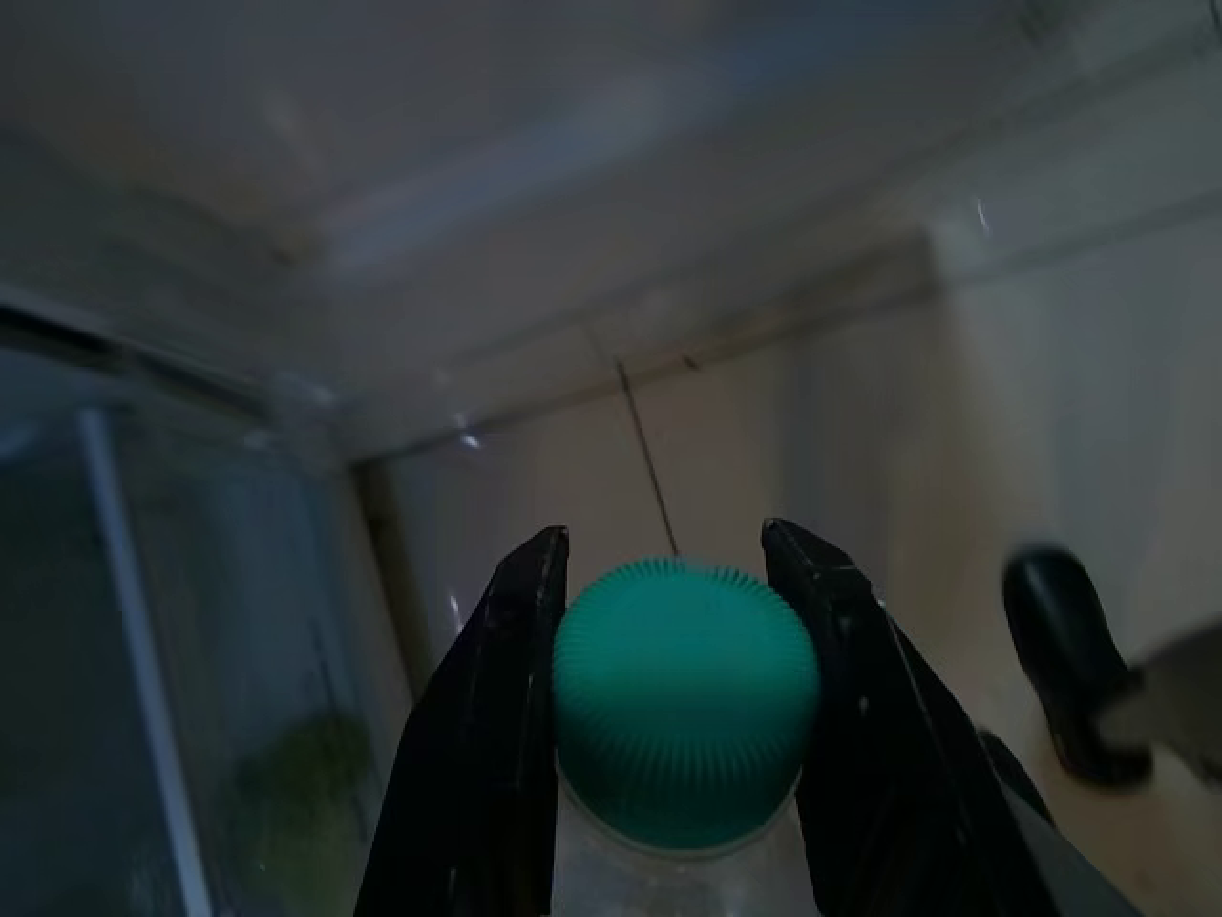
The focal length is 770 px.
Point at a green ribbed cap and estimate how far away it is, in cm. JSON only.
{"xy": [684, 686], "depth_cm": 7.1}
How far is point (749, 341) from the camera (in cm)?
67.6
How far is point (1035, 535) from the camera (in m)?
0.650
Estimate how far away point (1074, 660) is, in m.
0.623
